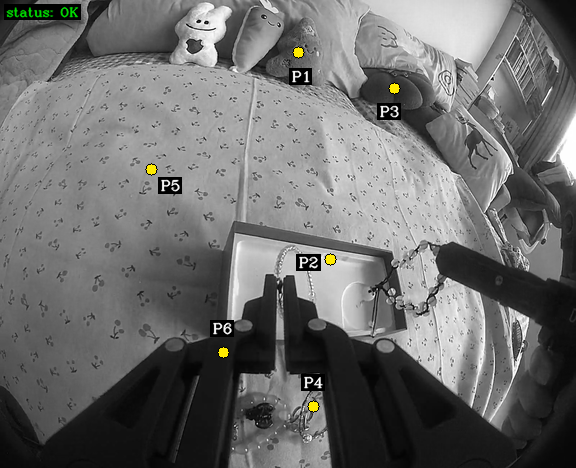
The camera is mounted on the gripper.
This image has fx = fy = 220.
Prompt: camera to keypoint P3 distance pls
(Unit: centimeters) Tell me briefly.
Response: Roughly 58.7 cm.

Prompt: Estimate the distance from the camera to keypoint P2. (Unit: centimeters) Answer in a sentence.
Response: I'd say 21.4 cm.

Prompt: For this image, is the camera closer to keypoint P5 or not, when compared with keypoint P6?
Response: no

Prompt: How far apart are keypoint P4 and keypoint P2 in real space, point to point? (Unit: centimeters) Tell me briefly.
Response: roughly 15.3 cm

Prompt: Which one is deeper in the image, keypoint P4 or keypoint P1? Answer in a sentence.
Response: Keypoint P1 is more distant.

